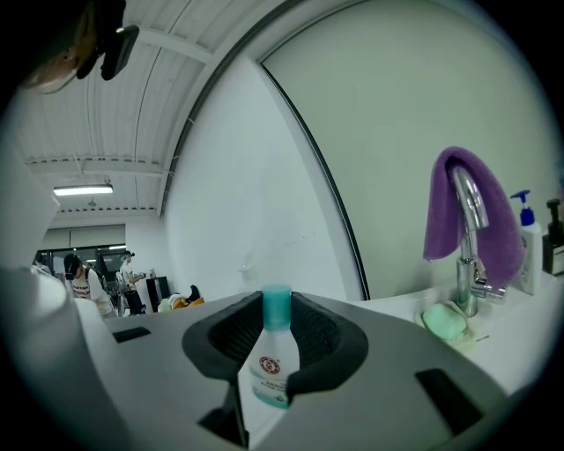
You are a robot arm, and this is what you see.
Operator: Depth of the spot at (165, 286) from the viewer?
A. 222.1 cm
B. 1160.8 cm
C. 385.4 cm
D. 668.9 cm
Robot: A
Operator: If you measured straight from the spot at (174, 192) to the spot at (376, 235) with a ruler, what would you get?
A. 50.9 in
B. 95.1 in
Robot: B
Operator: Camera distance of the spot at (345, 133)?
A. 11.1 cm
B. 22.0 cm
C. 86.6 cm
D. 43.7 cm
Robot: D
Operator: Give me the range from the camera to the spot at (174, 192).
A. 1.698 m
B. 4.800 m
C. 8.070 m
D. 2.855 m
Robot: A
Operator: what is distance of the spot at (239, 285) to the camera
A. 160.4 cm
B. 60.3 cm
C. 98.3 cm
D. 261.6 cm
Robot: B
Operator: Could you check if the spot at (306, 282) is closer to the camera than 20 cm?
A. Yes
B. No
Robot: B
